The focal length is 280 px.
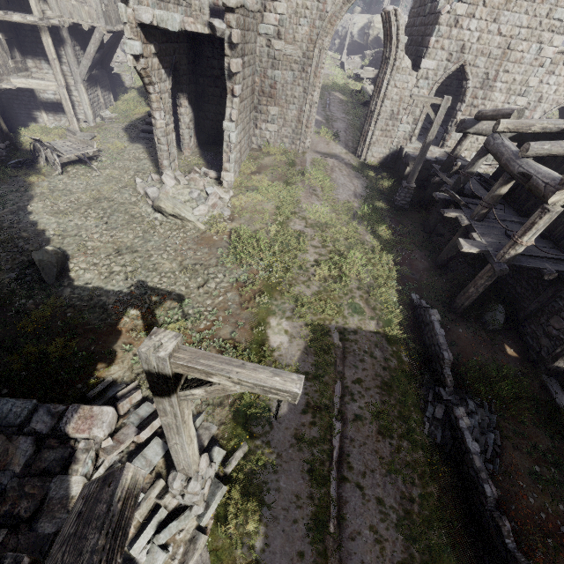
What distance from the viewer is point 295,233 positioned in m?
11.8

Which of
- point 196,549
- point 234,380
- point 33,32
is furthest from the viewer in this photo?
point 33,32

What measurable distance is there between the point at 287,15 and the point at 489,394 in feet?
57.8

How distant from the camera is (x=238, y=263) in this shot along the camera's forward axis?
10.3 m

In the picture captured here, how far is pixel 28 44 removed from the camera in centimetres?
1617

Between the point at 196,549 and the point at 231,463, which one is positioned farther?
the point at 231,463

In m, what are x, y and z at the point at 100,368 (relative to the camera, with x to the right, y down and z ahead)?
(-4.60, 2.20, 7.16)

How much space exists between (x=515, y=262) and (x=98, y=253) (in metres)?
13.5

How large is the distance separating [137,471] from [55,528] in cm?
502

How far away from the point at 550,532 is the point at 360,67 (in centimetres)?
4568

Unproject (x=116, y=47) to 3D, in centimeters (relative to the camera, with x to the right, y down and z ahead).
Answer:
(-1190, -1692, 2031)

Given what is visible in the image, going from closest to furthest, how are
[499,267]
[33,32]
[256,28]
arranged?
[499,267], [256,28], [33,32]

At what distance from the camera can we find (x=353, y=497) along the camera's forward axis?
5.85 m

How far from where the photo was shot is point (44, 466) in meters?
4.88

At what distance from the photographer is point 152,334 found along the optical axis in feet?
8.77

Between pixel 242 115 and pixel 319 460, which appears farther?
pixel 242 115

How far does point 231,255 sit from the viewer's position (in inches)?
417

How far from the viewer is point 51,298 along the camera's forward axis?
8.40 metres

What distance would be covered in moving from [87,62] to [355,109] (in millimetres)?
19024

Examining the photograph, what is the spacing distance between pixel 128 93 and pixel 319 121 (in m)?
17.7

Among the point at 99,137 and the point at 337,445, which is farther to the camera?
the point at 99,137

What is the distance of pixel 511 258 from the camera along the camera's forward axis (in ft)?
26.5

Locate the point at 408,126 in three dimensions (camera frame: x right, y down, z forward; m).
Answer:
(7.25, -8.92, 16.17)
